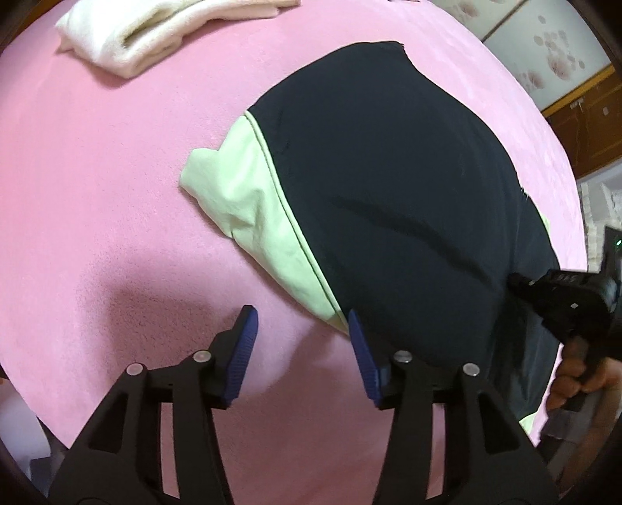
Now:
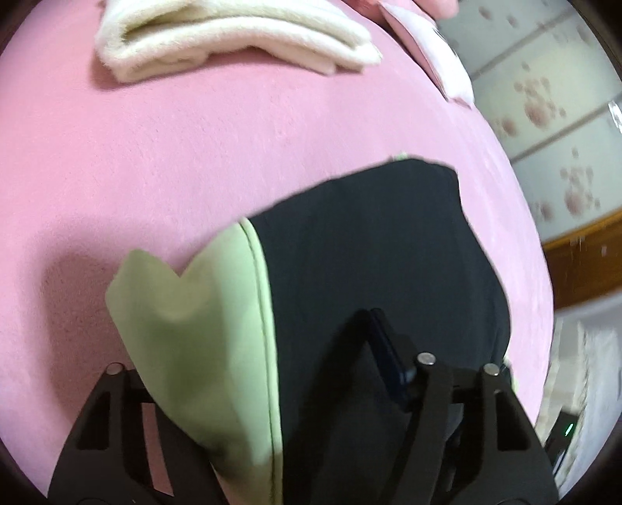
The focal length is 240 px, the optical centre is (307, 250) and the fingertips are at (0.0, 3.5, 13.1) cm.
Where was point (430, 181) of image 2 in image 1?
[377, 54]
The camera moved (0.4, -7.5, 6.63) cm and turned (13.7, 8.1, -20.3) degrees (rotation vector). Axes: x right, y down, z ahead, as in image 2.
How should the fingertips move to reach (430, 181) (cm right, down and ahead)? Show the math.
Match in image 1: (377, 54)
Lens distortion: too large to triangulate
Depth by eye ≈ 21.3 cm
Right of the camera ≈ 12.5 cm
Down from the camera ≈ -7.0 cm
Offset = (right, down, depth) − fingertips = (12.5, -7.0, 21.3) − (0.0, 3.5, 13.1) = (12.5, -10.5, 8.2) cm
Between the fingers? no
